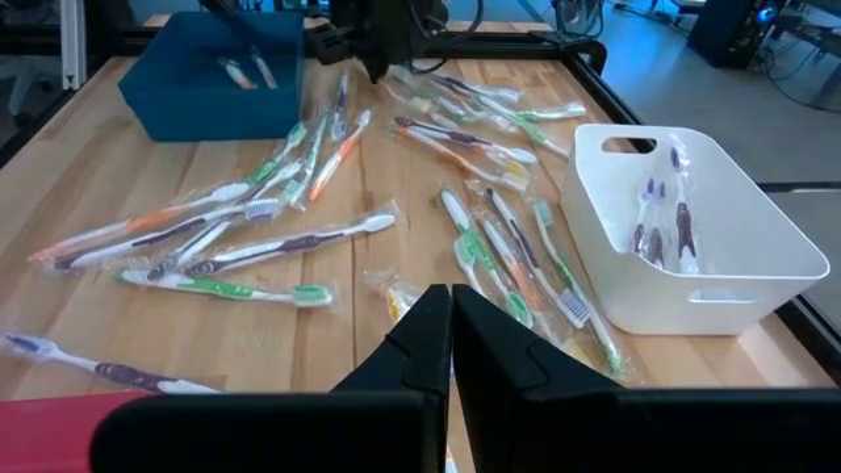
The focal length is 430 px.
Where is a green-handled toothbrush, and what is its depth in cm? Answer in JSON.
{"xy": [308, 296], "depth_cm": 33.7}
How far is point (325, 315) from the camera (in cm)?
33.4
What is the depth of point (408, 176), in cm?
46.8
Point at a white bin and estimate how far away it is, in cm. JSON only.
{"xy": [764, 260], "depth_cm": 32.9}
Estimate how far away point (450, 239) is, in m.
0.40
